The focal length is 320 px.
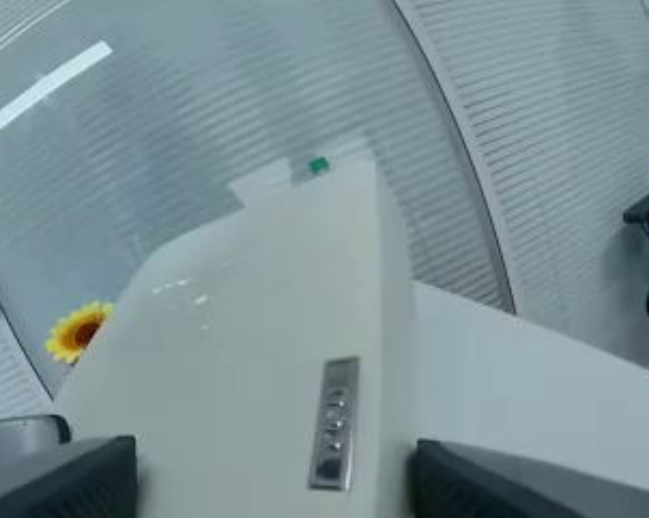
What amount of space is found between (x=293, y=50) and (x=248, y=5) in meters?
0.140

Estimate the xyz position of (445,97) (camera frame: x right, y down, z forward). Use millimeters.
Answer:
(259, -337, 647)

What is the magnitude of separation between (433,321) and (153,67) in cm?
67.5

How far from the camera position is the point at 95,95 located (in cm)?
52.7

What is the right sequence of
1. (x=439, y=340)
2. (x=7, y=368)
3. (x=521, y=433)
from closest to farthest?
1. (x=521, y=433)
2. (x=439, y=340)
3. (x=7, y=368)

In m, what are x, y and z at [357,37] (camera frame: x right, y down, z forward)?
(0.081, -0.460, 0.619)

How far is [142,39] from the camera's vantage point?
53.7 centimetres

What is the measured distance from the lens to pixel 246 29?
57.7cm

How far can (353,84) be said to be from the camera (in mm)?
628

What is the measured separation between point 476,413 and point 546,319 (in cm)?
70.2

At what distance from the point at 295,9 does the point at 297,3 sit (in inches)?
0.68

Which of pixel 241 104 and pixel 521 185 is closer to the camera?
pixel 241 104

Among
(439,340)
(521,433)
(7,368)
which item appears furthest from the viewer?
(7,368)

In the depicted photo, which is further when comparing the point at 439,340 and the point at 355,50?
the point at 355,50

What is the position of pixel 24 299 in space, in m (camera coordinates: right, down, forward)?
(-0.646, 0.077, 0.520)

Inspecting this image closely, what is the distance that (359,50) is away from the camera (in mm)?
623

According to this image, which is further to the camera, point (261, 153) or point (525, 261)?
point (525, 261)

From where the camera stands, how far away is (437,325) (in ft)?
1.239

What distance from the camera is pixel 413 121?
65.7cm

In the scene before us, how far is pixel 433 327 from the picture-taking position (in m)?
0.377

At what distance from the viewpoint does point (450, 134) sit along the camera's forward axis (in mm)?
671

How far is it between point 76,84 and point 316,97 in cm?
50.1

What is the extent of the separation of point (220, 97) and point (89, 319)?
18.74 inches
